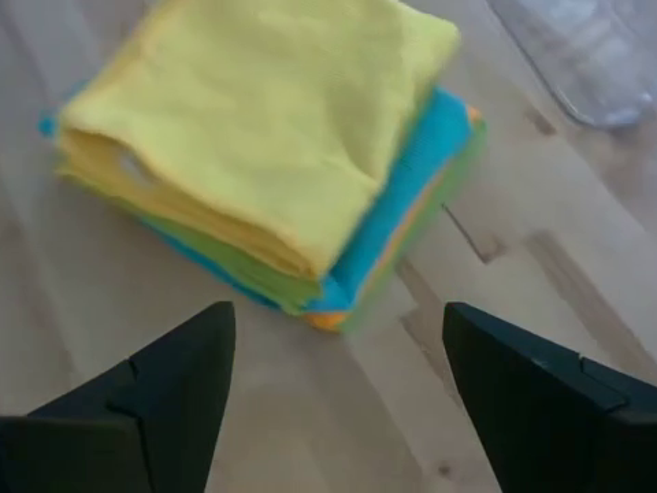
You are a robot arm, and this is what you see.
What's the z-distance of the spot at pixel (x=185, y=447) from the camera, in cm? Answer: 7.1 centimeters
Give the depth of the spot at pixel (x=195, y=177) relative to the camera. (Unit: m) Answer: 0.191 meters
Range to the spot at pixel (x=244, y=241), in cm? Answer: 19.1 centimeters
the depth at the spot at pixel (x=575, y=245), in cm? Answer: 25.2 centimeters
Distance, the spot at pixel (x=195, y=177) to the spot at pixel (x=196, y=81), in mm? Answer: 54 millimeters
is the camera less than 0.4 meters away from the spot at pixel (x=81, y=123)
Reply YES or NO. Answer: YES
